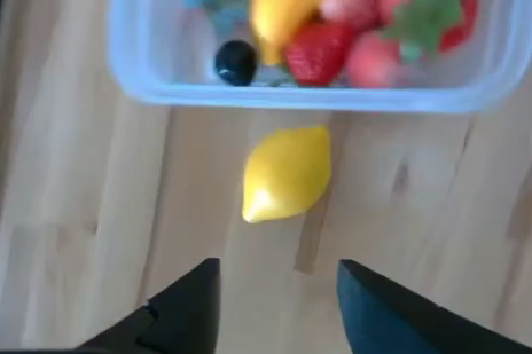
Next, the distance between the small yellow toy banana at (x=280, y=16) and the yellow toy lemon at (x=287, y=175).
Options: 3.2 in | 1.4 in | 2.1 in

3.2 in

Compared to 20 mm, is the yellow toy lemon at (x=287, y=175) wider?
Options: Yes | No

Yes

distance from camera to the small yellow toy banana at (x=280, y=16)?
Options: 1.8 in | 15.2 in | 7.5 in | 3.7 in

7.5 in

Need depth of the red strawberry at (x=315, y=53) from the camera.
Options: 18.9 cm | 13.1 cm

18.9 cm

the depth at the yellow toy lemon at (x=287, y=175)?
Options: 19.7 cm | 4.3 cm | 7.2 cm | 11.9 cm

19.7 cm

